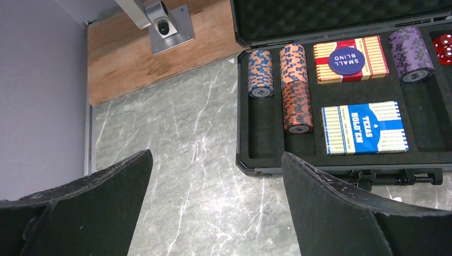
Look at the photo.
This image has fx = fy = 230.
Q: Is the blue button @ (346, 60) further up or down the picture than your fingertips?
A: Up.
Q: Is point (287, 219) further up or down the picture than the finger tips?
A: Down.
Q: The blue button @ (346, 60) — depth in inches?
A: Roughly 12.8 inches.
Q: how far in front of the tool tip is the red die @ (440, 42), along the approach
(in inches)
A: Roughly 8.6 inches.
